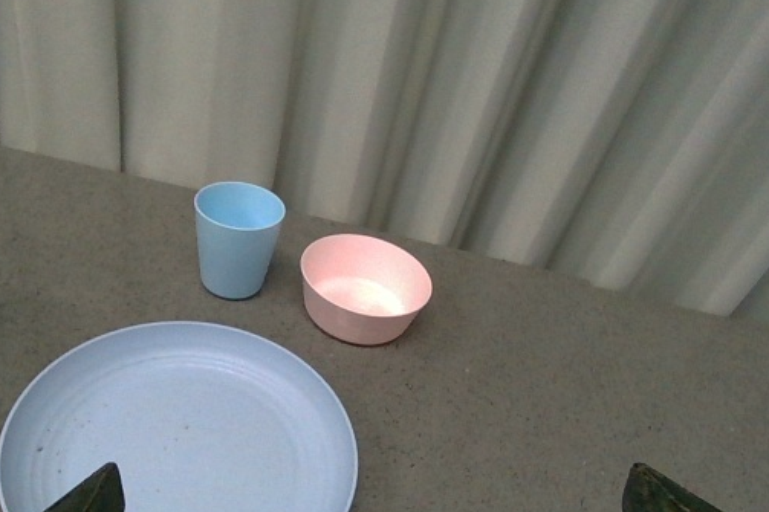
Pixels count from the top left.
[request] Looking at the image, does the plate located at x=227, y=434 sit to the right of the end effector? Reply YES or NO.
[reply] NO
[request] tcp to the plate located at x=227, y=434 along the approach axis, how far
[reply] 262 millimetres from the fingertips.
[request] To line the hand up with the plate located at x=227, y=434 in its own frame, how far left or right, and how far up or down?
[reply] Move 68 millimetres to the left and 201 millimetres down.
